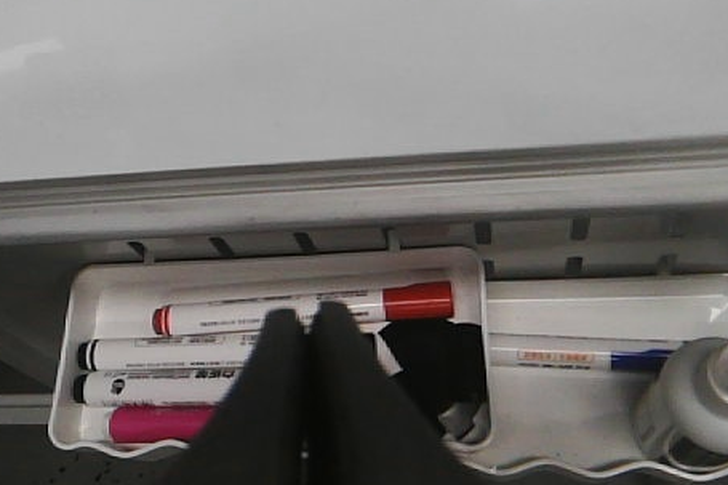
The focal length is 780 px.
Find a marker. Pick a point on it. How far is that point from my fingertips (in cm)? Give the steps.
Where the fingertips would meet: at (319, 363), depth ≈ 11.7 cm
Marker: at (424, 300), depth ≈ 35.3 cm
Ahead = object depth - fingertip depth = 35.3 - 11.7 = 23.6 cm
Right of the fingertips ≈ 4.9 cm
Down from the fingertips ≈ 3.5 cm
Straight-line distance = sqrt(ahead^2 + right^2 + down^2) = sqrt(23.6^2 + 4.9^2 + 3.5^2) = 24.4 cm
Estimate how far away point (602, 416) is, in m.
0.355
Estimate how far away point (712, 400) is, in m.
0.260
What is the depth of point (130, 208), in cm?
23.2
